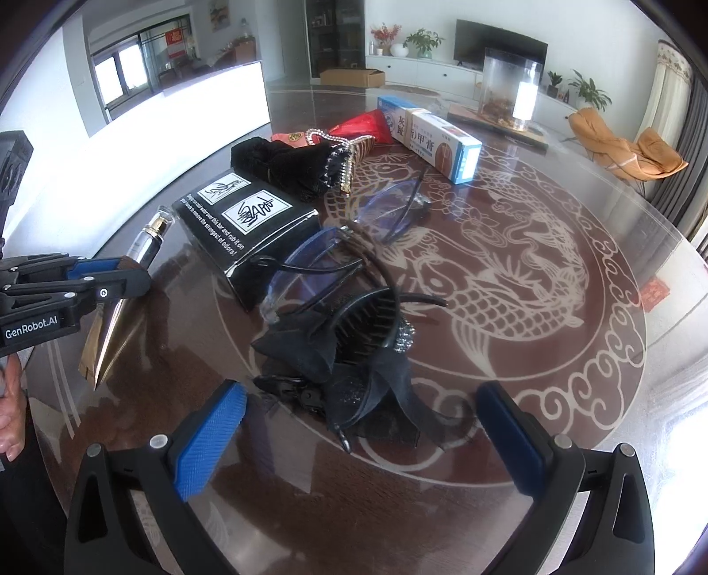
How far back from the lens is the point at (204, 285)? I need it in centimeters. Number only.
15
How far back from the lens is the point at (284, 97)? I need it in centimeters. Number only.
42
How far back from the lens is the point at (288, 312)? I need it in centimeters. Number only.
14
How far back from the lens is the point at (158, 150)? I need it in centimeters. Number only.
20
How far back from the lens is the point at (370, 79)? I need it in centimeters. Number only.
195
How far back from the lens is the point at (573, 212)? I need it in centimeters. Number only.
19
